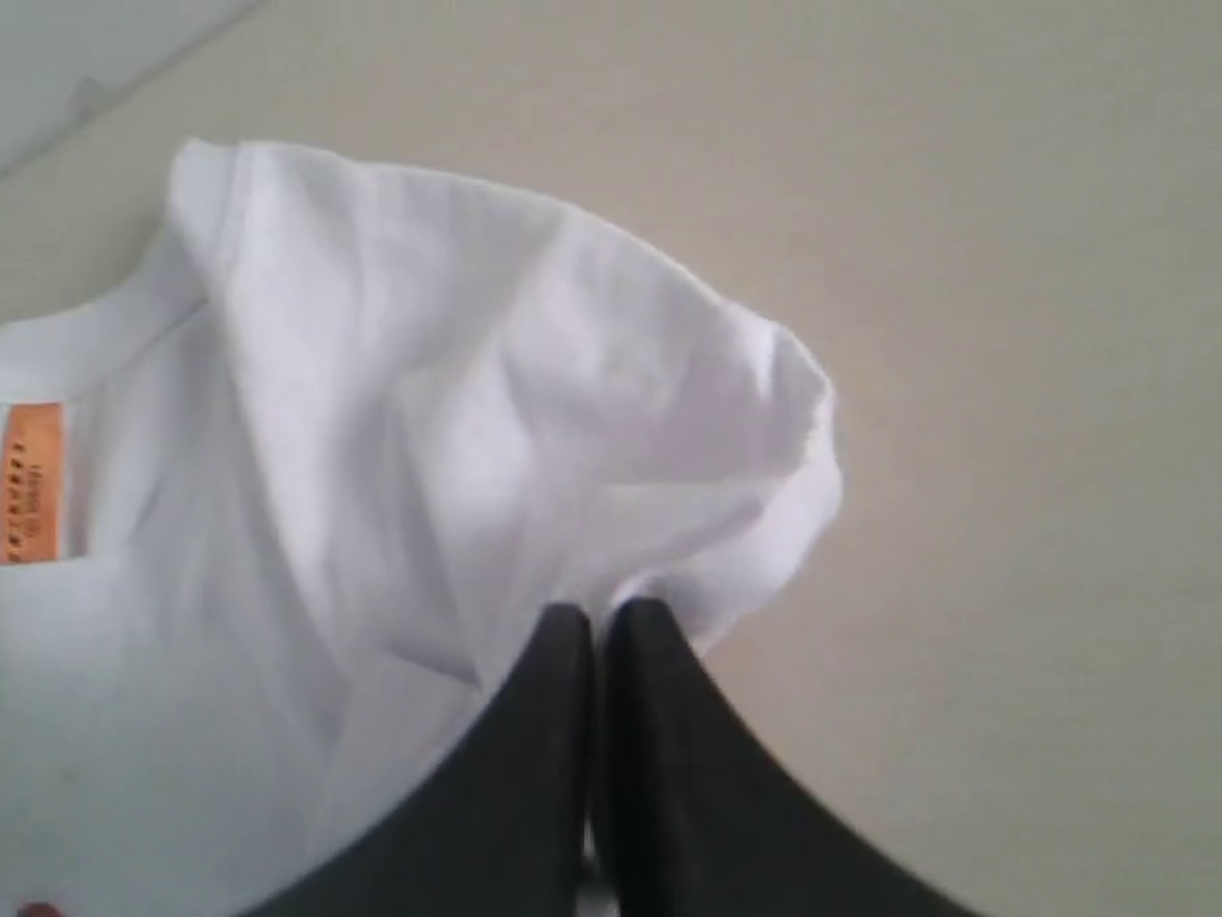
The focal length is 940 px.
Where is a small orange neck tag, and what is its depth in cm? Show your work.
Location: (35, 425)
Edges: (29, 561), (35, 405)
Apparent span = sqrt((35 - 29)^2 + (561 - 405)^2) = 156 px
Actual span ≈ 4.7 cm
Depth = focal length * actual span / apparent span = 940 * 4.7 / 156 = 28.3 cm
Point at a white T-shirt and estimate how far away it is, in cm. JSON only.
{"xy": [384, 409], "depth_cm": 18.7}
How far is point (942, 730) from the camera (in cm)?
14.4
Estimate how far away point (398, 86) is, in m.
0.227
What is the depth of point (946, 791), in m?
0.142
